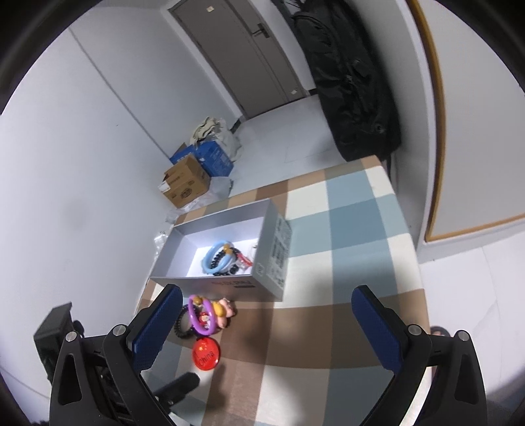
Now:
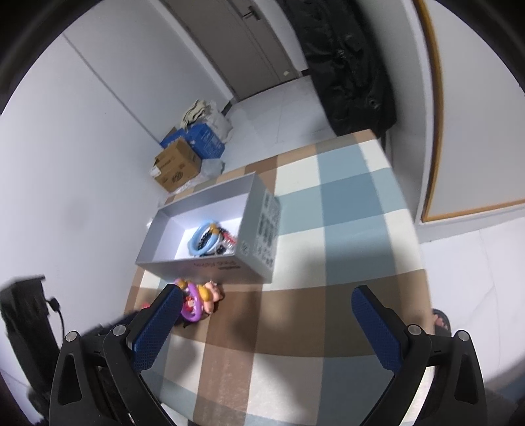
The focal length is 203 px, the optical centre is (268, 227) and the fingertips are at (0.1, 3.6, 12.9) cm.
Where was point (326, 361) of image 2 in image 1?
[332, 372]
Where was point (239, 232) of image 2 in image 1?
[255, 254]
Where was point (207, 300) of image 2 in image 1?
[221, 315]
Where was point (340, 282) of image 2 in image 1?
[346, 301]
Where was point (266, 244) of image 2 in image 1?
[278, 265]
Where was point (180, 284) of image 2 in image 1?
[195, 300]
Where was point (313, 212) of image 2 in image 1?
[322, 236]
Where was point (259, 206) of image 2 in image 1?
[272, 230]
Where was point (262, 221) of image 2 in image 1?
[275, 244]
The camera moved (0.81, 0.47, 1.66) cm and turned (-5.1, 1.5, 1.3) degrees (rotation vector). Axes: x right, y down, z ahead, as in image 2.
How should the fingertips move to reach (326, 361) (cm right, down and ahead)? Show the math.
In image 1: (332, 372)
Lens distortion: too large to triangulate
Depth by eye ≈ 12.9 cm
Right of the camera ≈ 4.6 cm
Down from the camera ≈ 10.5 cm
Offset = (right, down, depth) − fingertips = (4.6, 10.5, 12.9) − (0.1, 3.6, 12.9) = (4.5, 6.9, 0.0) cm
Would the fingertips close on that exact spot? no
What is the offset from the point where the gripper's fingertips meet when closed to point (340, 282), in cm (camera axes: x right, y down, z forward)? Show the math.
In image 1: (346, 301)
Lens distortion: too large to triangulate
Depth by eye ≈ 16.3 cm
Right of the camera ≈ 6.3 cm
Down from the camera ≈ 4.7 cm
Offset = (right, down, depth) − fingertips = (6.3, 4.7, 16.3) − (0.1, 3.6, 12.9) = (6.2, 1.1, 3.4) cm
Would the fingertips close on that exact spot? no
